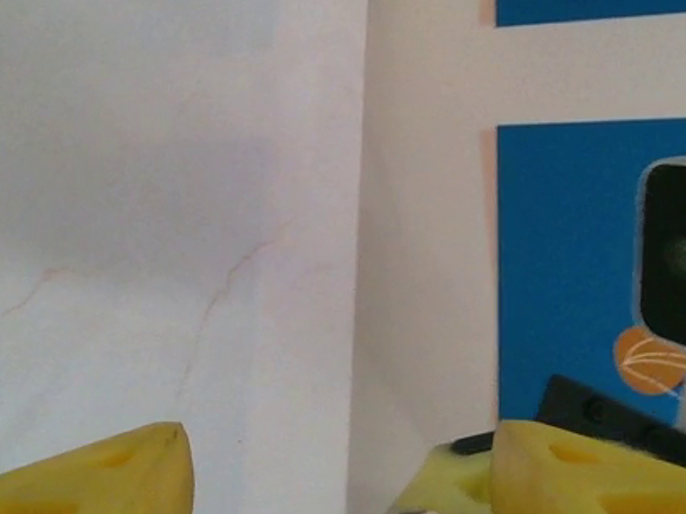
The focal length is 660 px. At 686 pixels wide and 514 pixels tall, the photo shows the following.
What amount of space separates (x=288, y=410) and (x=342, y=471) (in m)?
0.159

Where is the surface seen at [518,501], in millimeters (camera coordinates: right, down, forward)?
(22, 30, 84)

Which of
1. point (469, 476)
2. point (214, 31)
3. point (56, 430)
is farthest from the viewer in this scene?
point (214, 31)

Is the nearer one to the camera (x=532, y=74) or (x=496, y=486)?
(x=496, y=486)

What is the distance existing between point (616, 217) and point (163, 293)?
0.482 metres

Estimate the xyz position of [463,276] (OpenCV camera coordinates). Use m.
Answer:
(0.116, 0.018, 0.646)

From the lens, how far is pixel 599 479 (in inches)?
2.92

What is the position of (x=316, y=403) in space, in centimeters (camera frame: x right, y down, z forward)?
(-2.0, 10.9, 50.1)

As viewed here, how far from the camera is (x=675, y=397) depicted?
1.935ft

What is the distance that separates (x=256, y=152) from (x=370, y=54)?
0.362 meters

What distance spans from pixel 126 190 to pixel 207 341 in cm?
9.8

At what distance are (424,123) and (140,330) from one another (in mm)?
473

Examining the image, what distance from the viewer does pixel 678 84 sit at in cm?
64.1

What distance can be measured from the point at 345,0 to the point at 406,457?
1.384 feet

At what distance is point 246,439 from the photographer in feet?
1.220

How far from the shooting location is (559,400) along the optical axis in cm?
17.0

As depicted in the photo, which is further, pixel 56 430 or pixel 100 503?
pixel 56 430

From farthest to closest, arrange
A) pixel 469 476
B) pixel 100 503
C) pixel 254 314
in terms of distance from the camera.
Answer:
pixel 254 314 → pixel 469 476 → pixel 100 503

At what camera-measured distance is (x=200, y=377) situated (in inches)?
12.56

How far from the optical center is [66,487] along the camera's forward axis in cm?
7.3

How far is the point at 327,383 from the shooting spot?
1.724 feet

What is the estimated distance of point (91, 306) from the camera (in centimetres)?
23.5

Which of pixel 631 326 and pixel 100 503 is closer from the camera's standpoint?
pixel 100 503
